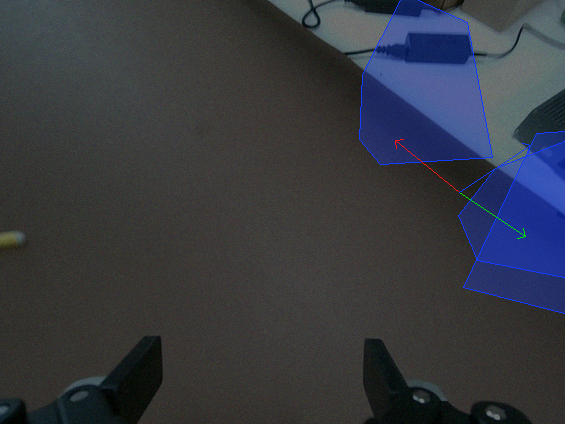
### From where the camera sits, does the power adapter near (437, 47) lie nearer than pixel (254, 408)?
No

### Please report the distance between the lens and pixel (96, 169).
0.520 meters

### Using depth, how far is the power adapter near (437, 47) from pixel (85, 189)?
0.610 meters

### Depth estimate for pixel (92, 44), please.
0.642 meters

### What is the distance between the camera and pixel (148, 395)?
0.136 meters

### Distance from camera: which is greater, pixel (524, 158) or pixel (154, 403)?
Pixel (524, 158)

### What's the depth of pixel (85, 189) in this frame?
0.505 meters

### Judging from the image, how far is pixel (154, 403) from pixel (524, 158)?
0.597 meters

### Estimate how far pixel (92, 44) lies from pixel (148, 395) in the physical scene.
0.713 meters

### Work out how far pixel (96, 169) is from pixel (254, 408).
0.408 meters

